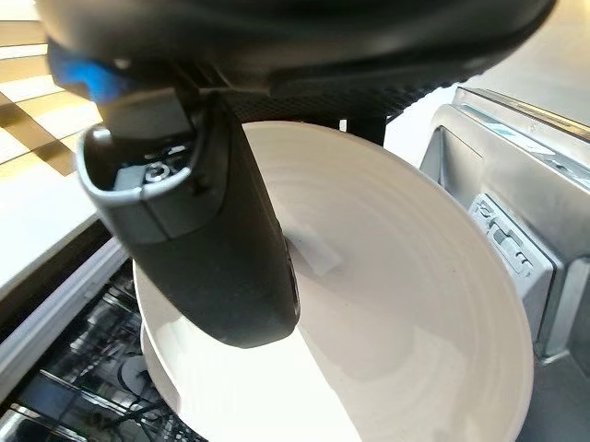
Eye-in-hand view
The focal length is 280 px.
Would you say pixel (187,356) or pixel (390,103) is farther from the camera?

Pixel (187,356).

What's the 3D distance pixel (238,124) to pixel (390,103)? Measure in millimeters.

41 mm.

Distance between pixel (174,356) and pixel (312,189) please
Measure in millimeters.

130 mm.

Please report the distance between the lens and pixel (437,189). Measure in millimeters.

98 mm.

